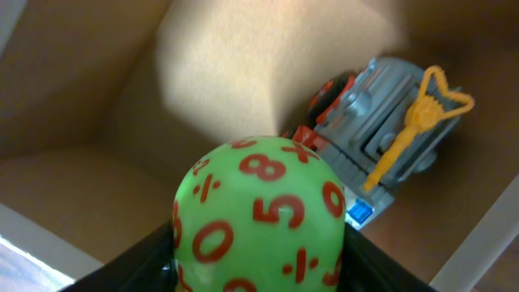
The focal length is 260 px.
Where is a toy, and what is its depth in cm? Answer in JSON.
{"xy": [260, 203], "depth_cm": 6.9}
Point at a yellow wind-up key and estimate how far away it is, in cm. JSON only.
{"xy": [426, 113], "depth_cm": 10.5}
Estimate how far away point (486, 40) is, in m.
0.133
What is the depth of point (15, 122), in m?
0.114
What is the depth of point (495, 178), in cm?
9.7
